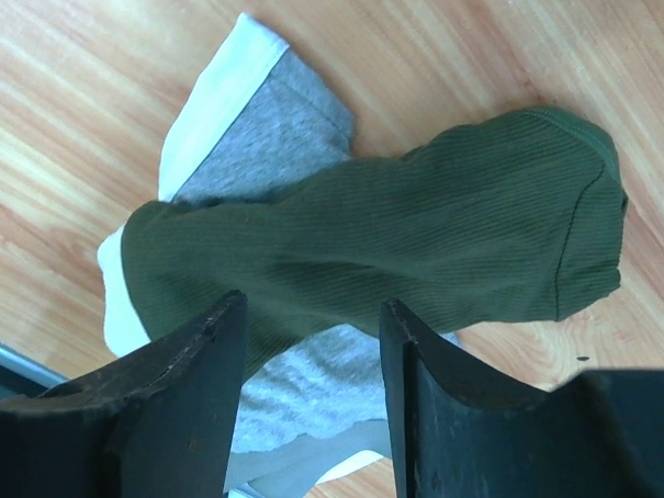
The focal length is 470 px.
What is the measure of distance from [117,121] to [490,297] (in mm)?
168

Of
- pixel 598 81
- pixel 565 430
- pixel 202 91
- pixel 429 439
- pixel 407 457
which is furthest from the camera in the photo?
pixel 598 81

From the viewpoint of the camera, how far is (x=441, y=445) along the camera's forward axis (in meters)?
0.077

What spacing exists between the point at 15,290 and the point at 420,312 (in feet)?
0.610

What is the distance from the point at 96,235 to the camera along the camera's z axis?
0.673ft

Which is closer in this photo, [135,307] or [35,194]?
[135,307]

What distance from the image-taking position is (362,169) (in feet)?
0.543

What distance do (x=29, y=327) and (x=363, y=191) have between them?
181mm

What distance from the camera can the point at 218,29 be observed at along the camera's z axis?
167 millimetres

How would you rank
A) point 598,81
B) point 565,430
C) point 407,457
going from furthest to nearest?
point 598,81 → point 407,457 → point 565,430

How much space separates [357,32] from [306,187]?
6.0 centimetres

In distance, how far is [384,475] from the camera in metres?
0.300

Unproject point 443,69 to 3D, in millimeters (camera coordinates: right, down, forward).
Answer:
(42, -68, 177)

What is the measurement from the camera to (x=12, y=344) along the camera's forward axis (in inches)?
9.19

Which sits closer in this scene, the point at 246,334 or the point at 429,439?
the point at 429,439

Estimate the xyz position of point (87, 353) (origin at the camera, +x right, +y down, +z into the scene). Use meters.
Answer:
(-0.125, 0.053, 0.239)

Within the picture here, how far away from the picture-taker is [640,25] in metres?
0.173

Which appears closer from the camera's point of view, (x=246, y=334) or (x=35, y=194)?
(x=246, y=334)

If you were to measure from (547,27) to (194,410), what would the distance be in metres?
0.174

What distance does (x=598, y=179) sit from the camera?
0.184 metres

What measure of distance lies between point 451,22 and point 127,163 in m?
0.136

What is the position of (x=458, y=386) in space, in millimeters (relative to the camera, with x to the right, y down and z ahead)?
(20, 22, 75)

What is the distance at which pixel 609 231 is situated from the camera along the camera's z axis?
0.197 metres
